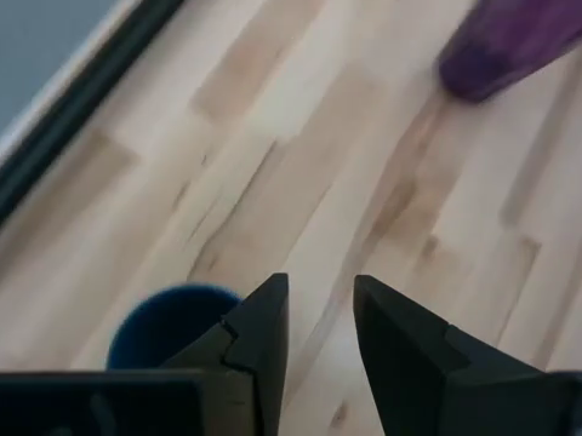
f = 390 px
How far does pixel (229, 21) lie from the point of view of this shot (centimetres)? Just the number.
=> 34.9
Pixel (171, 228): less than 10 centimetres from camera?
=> no
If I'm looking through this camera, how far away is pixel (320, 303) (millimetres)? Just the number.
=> 302
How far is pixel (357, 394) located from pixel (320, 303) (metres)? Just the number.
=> 0.072
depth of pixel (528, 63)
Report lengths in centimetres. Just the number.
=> 28.7
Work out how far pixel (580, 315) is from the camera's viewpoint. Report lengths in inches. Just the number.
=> 12.6
